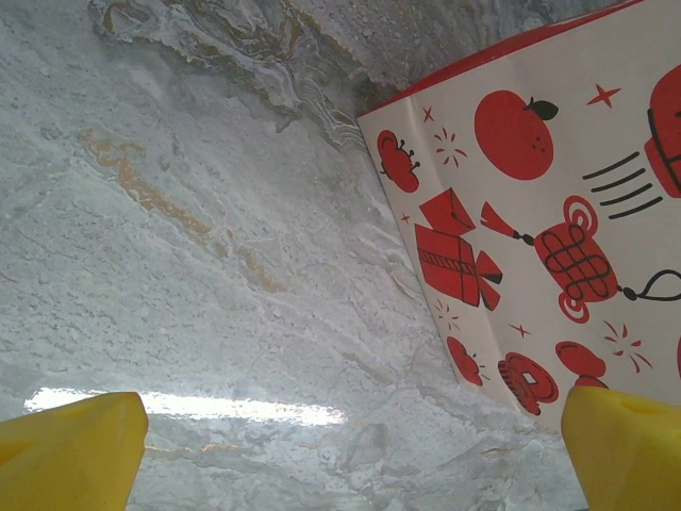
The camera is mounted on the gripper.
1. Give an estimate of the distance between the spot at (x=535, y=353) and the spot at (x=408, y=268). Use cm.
approx. 9.6 centimetres
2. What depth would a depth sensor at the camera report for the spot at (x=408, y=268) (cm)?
approx. 28.4 centimetres
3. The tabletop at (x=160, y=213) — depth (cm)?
approx. 20.6 centimetres
